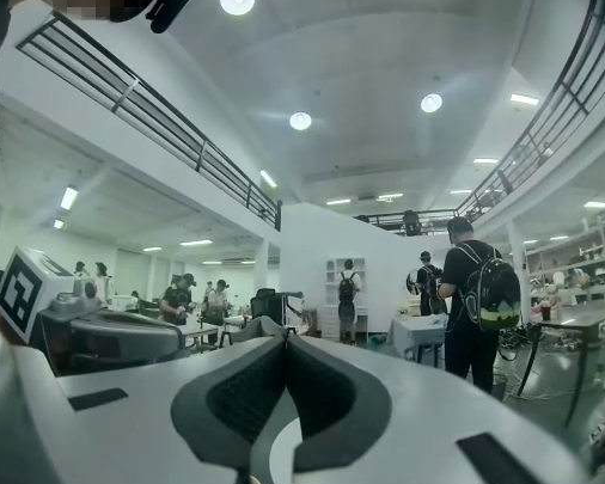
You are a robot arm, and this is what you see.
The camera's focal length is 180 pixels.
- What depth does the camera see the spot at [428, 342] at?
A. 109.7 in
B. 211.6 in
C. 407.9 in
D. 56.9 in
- D
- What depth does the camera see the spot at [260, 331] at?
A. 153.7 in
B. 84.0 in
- B
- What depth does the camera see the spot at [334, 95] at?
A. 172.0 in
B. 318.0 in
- A
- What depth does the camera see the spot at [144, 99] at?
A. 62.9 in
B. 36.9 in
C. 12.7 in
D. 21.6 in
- A
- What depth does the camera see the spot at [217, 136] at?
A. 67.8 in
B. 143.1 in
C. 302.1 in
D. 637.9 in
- B
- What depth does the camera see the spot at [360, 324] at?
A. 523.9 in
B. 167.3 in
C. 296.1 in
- B
